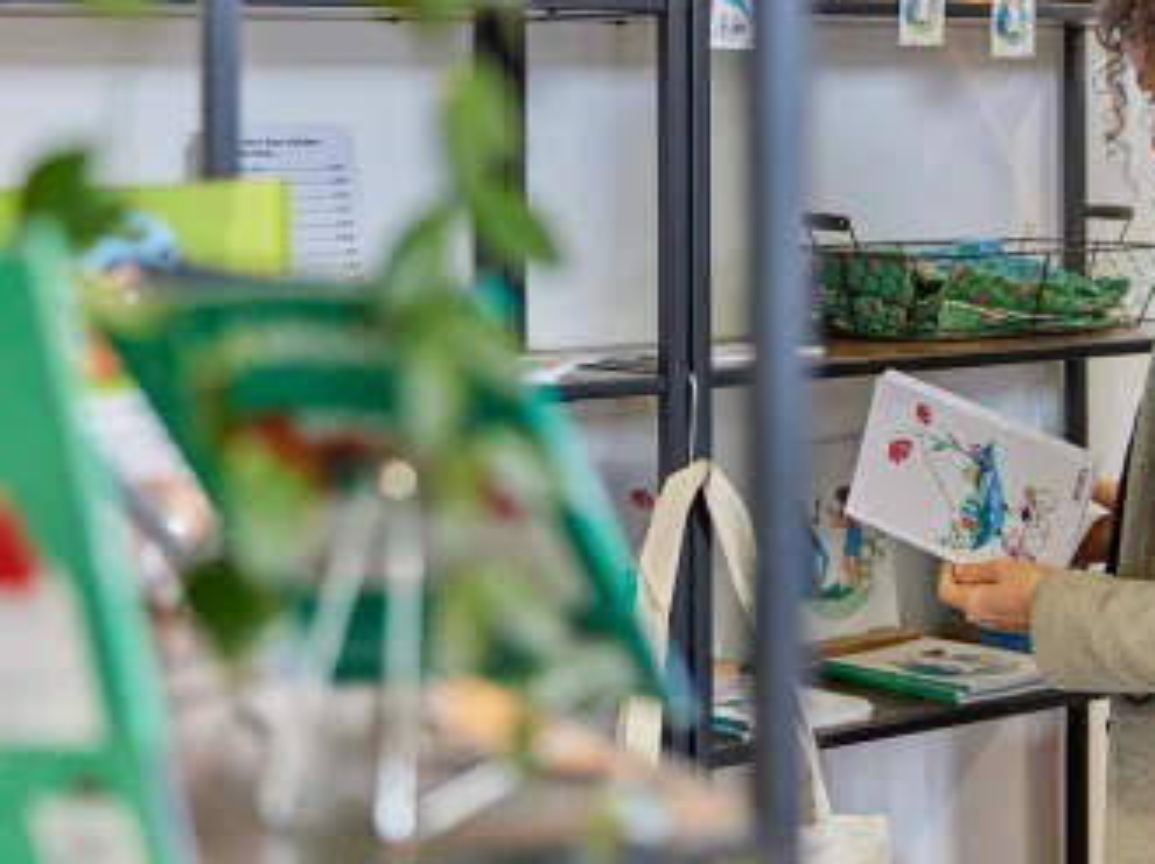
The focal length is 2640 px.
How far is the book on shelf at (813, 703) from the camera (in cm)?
296.7
